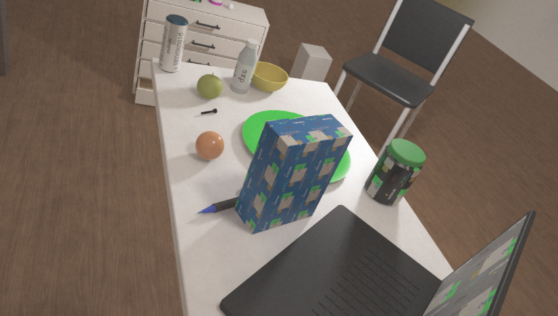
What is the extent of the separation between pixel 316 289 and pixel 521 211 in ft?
7.683

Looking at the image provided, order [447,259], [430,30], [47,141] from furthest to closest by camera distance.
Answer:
[430,30] → [447,259] → [47,141]

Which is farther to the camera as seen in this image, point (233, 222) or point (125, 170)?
point (125, 170)

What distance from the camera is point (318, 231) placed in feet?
2.564

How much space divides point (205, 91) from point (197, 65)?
0.181m

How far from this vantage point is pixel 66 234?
1.477m

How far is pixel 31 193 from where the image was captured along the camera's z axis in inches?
61.50

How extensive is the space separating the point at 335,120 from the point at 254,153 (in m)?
0.151

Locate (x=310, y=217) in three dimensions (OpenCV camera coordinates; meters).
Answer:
(0.061, 0.114, 0.822)

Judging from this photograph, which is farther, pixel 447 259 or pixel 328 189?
pixel 447 259

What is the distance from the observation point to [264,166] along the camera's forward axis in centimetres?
68.0

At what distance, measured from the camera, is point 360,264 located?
750 mm

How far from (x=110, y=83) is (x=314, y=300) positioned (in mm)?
1949

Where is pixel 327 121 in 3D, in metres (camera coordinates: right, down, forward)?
(0.081, -0.061, 0.719)

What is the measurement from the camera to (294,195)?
28.82 inches

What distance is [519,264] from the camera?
215.1cm

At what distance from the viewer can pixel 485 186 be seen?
265.8cm
